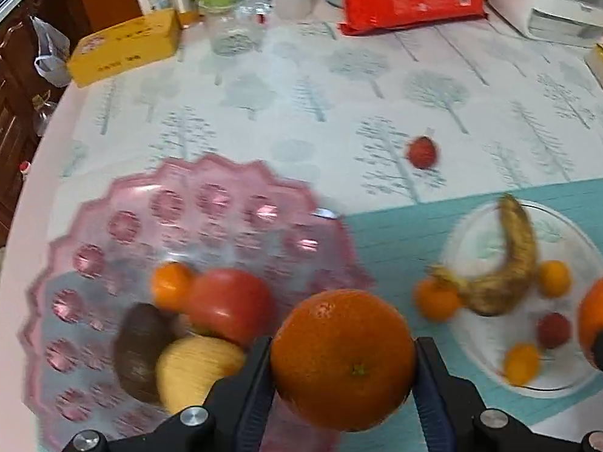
width across the orange at (341, 355): 1.6 inches
camera depth of the pink scalloped plate: 11.9 inches
Euclidean the pink scalloped plate at (207, 212)–the dark fruit at (554, 327): 12.3 inches
